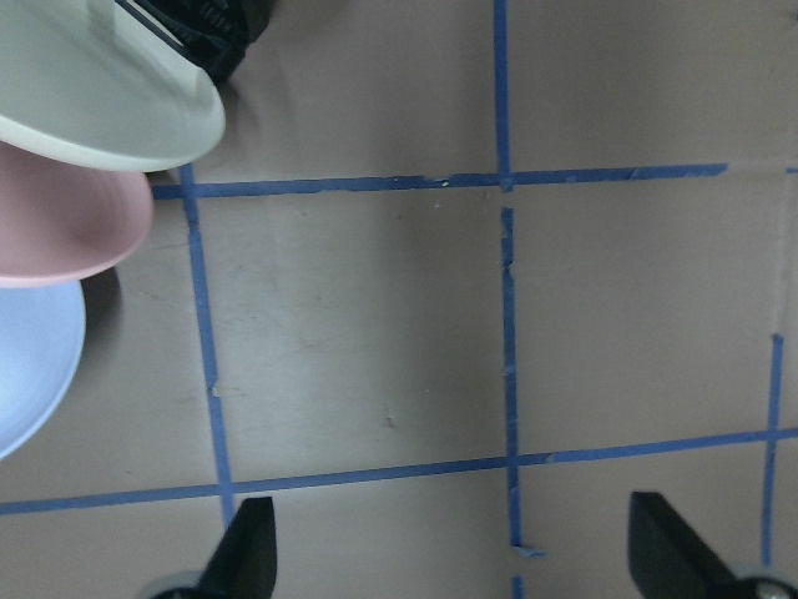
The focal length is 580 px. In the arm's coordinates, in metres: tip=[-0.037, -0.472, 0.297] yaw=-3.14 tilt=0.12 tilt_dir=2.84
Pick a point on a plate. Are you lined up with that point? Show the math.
Plate: at (97, 94)
Where the gripper would land: (377, 318)
Error right in the image: about -0.163 m
Error up in the image: about 0.153 m
Image right, in the arm's axes = (cos(yaw), sin(yaw)) = (cos(-3.14), sin(-3.14)) = (-1.000, -0.002)
Image up, in the arm's axes = (-sin(yaw), cos(yaw)) = (0.002, -1.000)
Move = error right * image right + error up * image up = -0.163 * (-1.000, -0.002) + 0.153 * (0.002, -1.000) = (0.163, -0.153) m
Target = tip + move = (-0.037, -0.472) + (0.163, -0.153) = (0.126, -0.625) m
Length of the move = sqrt(0.163^2 + (-0.153)^2) = 0.224 m
Lined up (within 0.02 m)? 0.224 >= 0.02, so no
